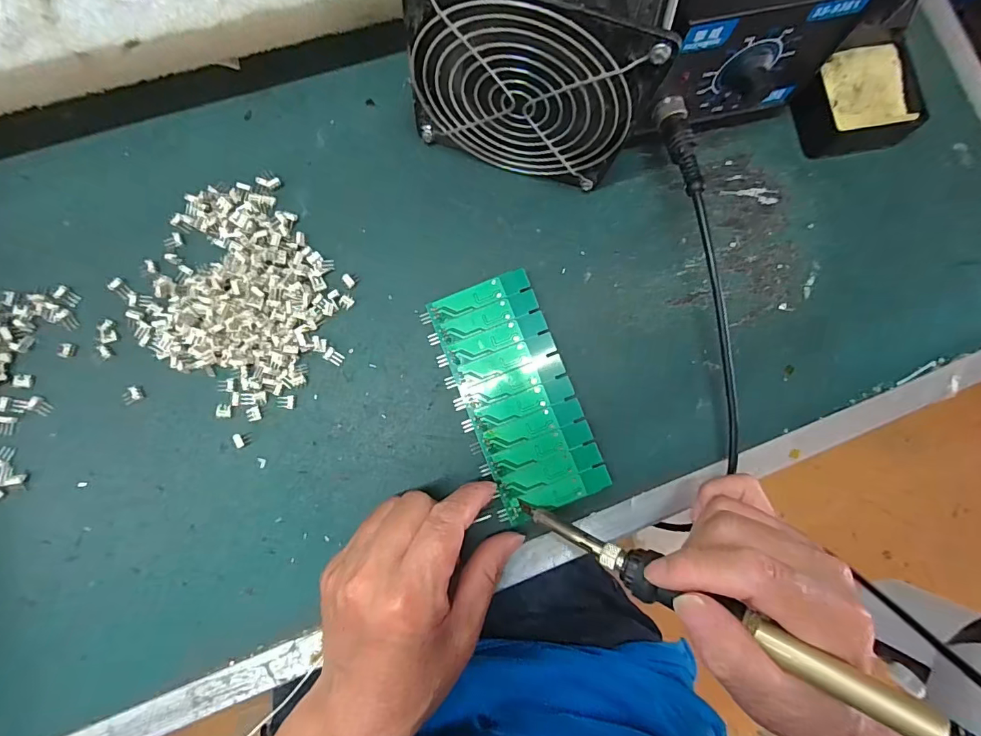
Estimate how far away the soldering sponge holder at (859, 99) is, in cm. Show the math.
Edge pixels: (792, 119), (919, 84)
Physical span ≈ 8.8 cm
Span in pixels = √((919 - 792)² + (119 - 84)²) = 132 px
Focal length ≈ 460 px
Depth = focal length · physical span / span in pixels = 460 · 8.8 / 132 = 30.7 cm
